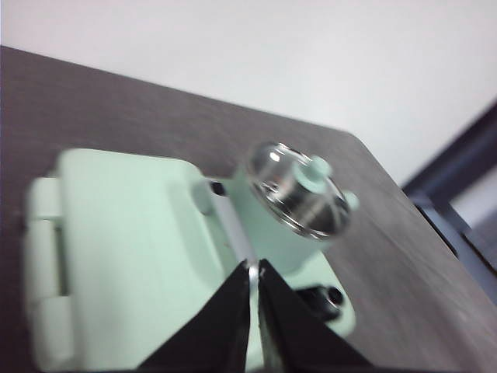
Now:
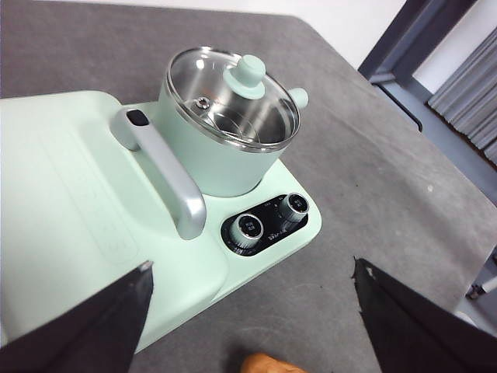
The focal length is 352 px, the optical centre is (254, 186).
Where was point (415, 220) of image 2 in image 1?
[445, 346]
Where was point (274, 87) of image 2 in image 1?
[331, 187]
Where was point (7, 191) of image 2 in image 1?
[107, 224]
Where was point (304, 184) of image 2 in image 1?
[341, 281]
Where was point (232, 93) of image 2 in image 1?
[296, 185]
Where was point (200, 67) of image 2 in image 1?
[275, 160]
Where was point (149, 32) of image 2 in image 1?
[227, 123]
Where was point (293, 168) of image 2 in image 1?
[330, 263]
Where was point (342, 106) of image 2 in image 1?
[382, 217]
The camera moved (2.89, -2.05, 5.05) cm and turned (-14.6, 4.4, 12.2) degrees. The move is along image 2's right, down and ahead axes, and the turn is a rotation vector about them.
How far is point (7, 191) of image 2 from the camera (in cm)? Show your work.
In image 1: (107, 224)
Lens distortion: small
Without the rotation = (107, 224) rotated by (14.6, -4.4, -12.2) degrees = (77, 168)
Disparity in x = 77 - 7 = 70 px
Pixels from centre = 77 - 254 = -177 px
Depth = (focal length * move right - pixels from centre * move ahead) / disparity = (352 * 2.89 - (-177) * 5.05) / 70 = (1017.28 - (-893.85)) / 70 = 1911.13 / 70 = 27.3 cm
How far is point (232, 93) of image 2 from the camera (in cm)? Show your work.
In image 1: (296, 185)
Lens distortion: small
Without the rotation = (296, 185) rotated by (14.6, -4.4, -12.2) degrees = (259, 88)
Disparity in x = 259 - 232 = 27 px
Pixels from centre = 259 - 254 = 5 px
Depth = (focal length * move right - pixels from centre * move ahead) / disparity = (352 * 2.89 - 5 * 5.05) / 27 = (1017.28 - 25.25) / 27 = 992.03 / 27 = 36.7 cm
